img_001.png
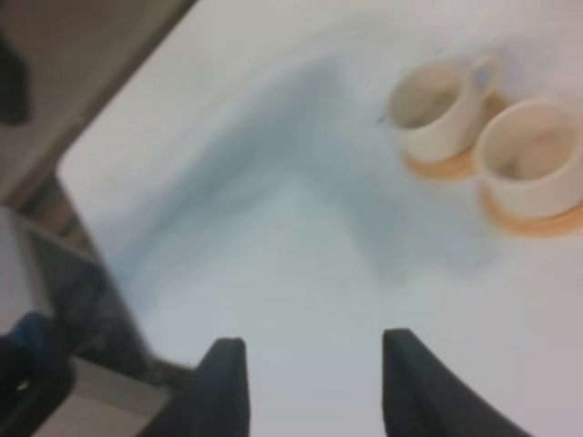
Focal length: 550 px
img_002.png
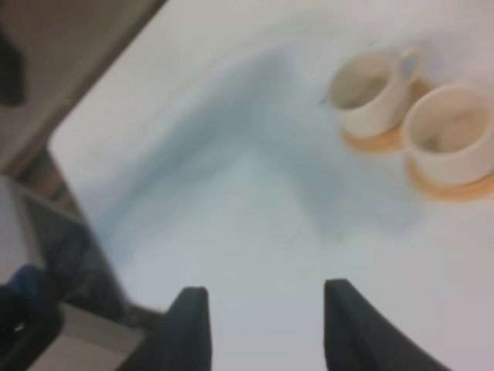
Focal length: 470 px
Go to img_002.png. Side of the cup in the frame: right.
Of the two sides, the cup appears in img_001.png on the right.
